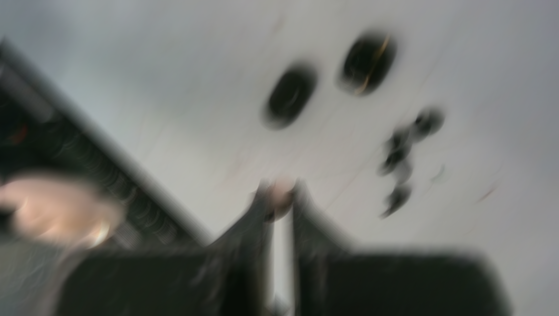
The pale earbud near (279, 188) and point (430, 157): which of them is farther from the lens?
Point (430, 157).
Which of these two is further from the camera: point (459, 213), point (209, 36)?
Point (209, 36).
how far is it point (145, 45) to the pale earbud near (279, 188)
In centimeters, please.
32.5 cm.
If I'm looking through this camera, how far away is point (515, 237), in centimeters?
28.2 cm.
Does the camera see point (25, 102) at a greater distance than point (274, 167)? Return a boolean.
True
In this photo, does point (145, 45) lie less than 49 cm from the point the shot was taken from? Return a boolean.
True
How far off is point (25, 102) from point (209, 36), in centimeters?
31.3 cm.
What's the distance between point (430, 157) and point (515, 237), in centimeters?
11.5 cm.
